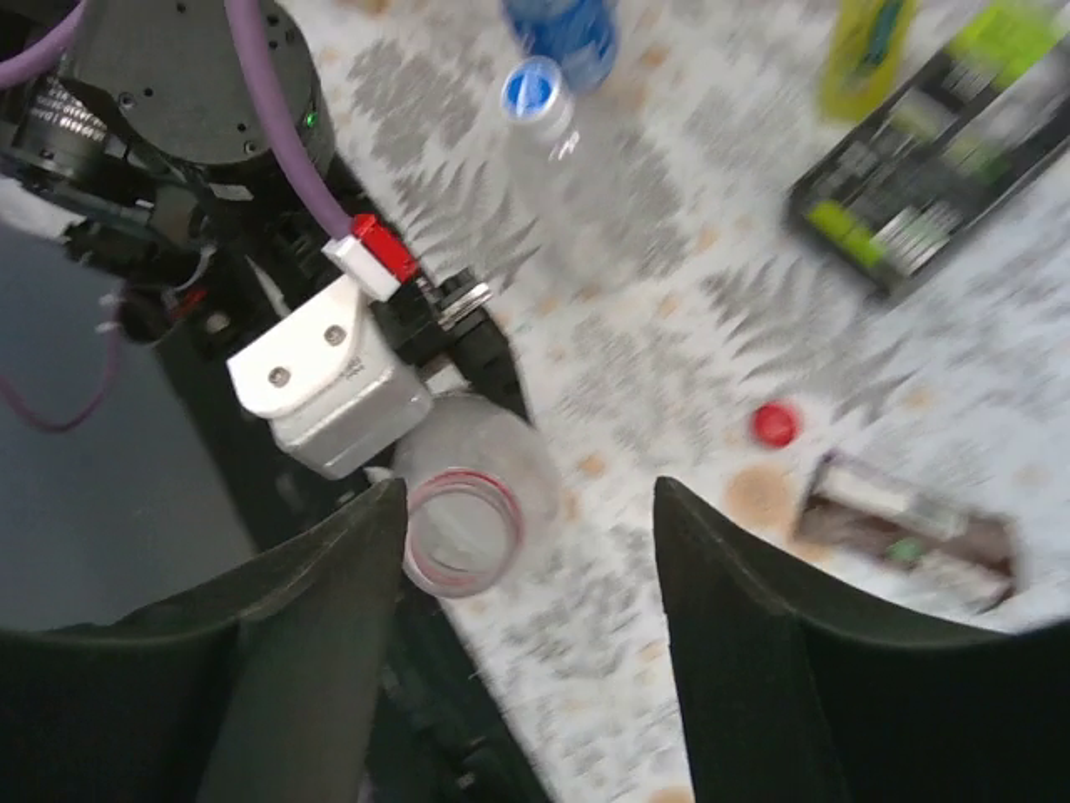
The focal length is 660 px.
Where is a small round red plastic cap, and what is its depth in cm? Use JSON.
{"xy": [774, 425], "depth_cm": 44.6}
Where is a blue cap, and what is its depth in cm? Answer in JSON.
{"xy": [532, 84], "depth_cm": 31.0}
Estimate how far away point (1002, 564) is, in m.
0.39
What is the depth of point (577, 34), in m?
0.39
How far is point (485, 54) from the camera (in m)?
0.58
